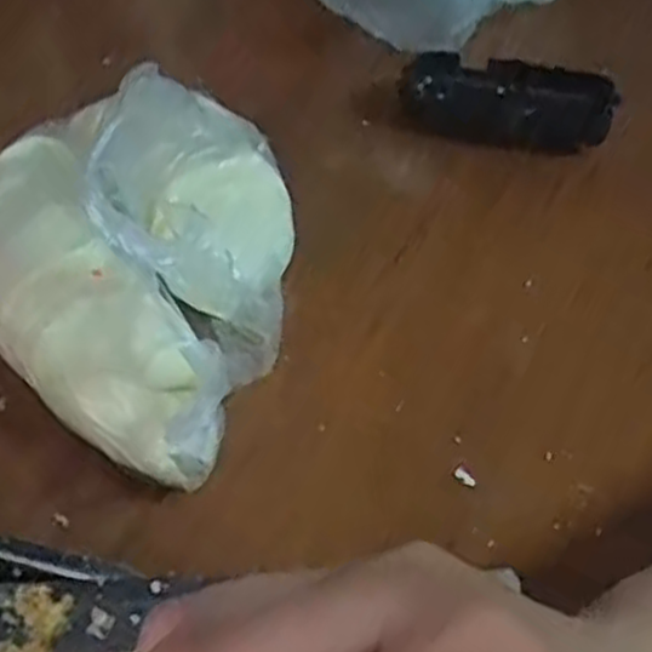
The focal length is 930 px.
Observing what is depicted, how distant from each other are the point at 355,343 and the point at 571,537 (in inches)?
4.47

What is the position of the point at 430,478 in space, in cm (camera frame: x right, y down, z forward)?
(3.8, 5.5, 34.1)

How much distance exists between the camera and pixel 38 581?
0.873ft

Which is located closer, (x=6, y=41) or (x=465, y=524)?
(x=465, y=524)

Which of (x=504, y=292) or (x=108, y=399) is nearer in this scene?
(x=108, y=399)

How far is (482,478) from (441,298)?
0.10 meters

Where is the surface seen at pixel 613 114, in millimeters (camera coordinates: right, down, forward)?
(151, -111, 480)

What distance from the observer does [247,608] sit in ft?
0.54

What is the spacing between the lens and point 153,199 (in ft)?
1.15

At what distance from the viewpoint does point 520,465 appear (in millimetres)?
338

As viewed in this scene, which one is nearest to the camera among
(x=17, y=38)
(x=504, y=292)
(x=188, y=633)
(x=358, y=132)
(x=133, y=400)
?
(x=188, y=633)

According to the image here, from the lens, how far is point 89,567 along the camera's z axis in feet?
0.87

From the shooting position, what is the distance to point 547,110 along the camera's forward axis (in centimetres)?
50.3

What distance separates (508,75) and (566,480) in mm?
265

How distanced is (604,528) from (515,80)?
0.922ft

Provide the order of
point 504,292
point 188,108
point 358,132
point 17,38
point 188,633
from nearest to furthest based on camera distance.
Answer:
1. point 188,633
2. point 188,108
3. point 504,292
4. point 358,132
5. point 17,38

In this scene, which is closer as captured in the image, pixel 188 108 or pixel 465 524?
pixel 465 524

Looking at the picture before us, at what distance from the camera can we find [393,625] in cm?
16.5

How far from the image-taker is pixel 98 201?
0.30 meters

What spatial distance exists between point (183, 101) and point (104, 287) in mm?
80

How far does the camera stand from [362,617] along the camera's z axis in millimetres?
167

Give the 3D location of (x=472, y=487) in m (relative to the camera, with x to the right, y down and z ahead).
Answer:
(0.052, 0.057, 0.334)
